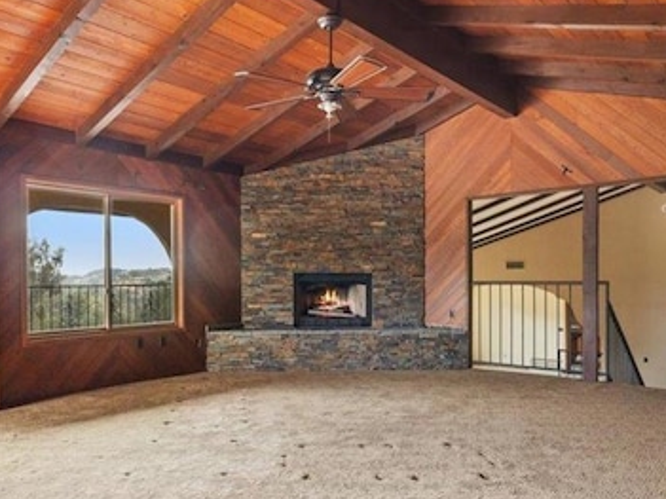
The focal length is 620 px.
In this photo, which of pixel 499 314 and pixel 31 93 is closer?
pixel 31 93

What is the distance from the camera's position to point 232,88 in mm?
5578

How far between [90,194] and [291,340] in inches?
110

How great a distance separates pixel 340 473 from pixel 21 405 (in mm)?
3400

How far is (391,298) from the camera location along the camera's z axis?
24.9 feet

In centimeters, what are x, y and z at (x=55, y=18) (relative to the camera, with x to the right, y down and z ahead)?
(-191, -159, 416)

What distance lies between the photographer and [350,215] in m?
7.69

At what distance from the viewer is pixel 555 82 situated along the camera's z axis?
6.52 meters

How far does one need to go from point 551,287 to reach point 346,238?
5.31 metres

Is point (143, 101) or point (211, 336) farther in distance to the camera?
point (211, 336)

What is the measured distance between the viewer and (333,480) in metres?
3.34

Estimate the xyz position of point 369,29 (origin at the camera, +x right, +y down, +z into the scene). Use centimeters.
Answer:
(23, -149, 429)

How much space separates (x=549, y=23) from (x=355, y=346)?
4089mm

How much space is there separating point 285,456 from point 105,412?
1.98 m

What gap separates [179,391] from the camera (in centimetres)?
593

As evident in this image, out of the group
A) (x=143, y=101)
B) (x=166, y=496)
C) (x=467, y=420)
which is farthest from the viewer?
(x=143, y=101)

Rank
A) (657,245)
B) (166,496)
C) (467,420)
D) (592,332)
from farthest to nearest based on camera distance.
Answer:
(657,245), (592,332), (467,420), (166,496)

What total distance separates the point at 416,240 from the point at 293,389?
2.60 m

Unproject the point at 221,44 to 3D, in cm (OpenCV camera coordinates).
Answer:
(-92, -166, 503)

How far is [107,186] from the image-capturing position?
6.35 metres

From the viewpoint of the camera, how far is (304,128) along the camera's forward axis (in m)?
7.09

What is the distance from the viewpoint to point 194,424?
4.62 m

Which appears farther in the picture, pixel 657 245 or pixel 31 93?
pixel 657 245
